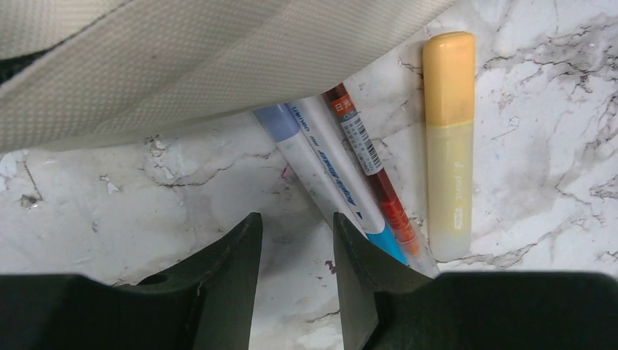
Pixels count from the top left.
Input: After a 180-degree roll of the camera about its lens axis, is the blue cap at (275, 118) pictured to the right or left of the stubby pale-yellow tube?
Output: right
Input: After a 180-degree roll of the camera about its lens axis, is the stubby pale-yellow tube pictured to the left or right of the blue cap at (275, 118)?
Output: left
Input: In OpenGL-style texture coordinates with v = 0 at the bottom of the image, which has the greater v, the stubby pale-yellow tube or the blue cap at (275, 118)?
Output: the stubby pale-yellow tube
